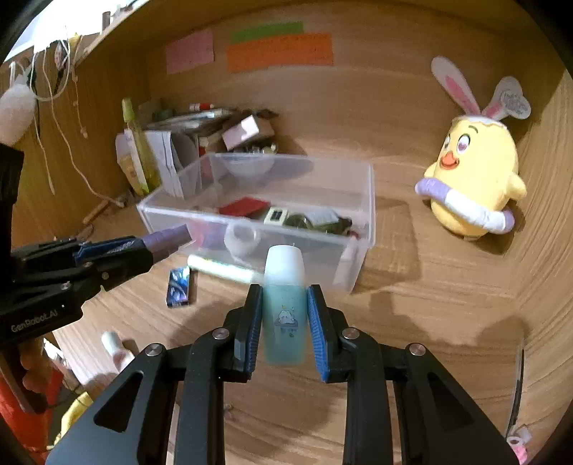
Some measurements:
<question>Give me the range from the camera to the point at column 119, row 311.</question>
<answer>Roughly 20.1 cm.</answer>
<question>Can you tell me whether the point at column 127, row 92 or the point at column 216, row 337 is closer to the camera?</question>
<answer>The point at column 216, row 337 is closest.</answer>
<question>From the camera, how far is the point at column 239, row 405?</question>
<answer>Roughly 13.4 cm.</answer>
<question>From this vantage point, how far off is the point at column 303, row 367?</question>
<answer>About 15.7 cm from the camera.</answer>
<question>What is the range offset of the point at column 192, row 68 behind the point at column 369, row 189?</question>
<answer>13.5 cm, approximately.</answer>
